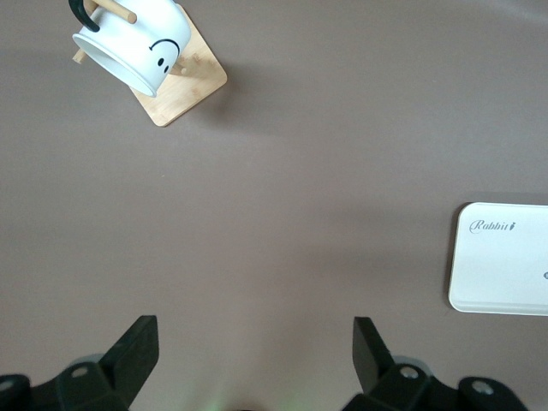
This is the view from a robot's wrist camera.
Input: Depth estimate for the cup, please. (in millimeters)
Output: Approximately 326 millimeters.
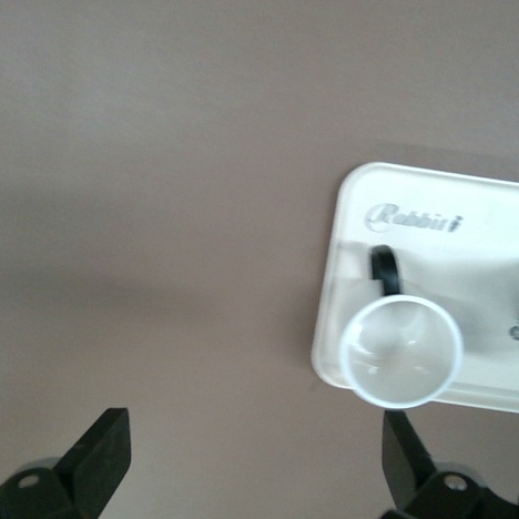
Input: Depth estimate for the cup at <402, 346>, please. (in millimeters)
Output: Approximately 427 millimeters.
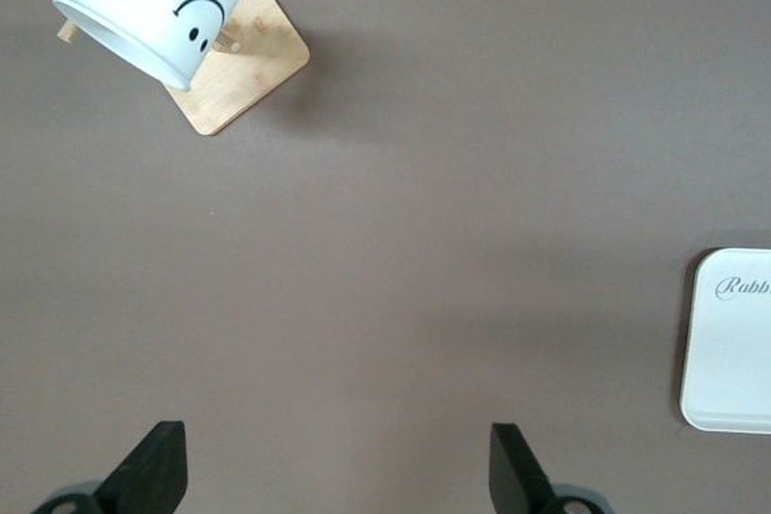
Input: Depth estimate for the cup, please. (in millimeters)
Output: Approximately 312 millimeters.
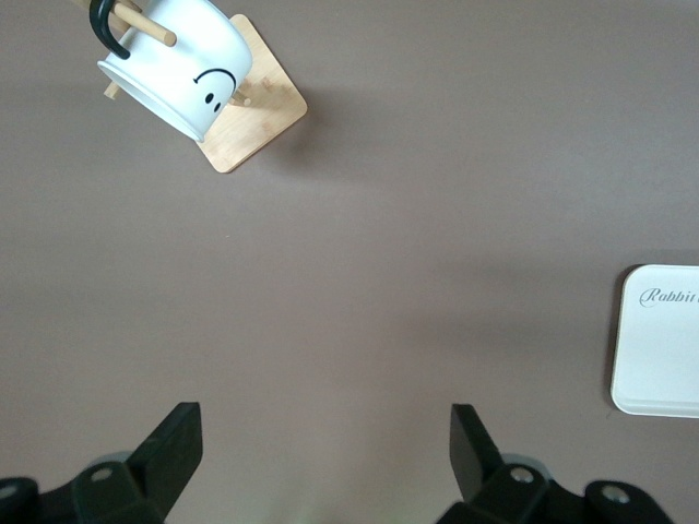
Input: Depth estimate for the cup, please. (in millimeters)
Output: Approximately 316 millimeters.
